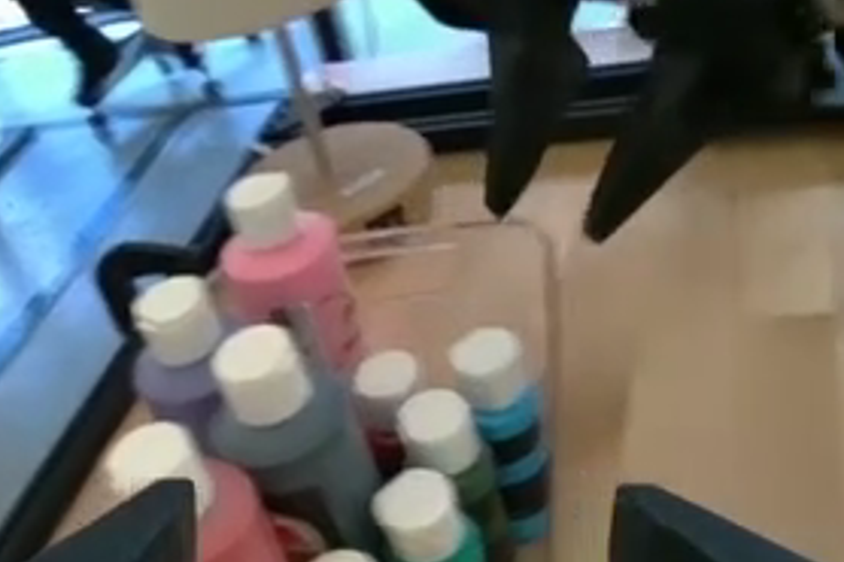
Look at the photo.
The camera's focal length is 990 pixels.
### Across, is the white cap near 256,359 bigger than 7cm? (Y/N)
N

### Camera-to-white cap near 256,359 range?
From the viewpoint of this photo, the white cap near 256,359 is 32.2cm away.

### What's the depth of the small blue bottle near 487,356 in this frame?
In this image, the depth of the small blue bottle near 487,356 is roughly 38.5cm.

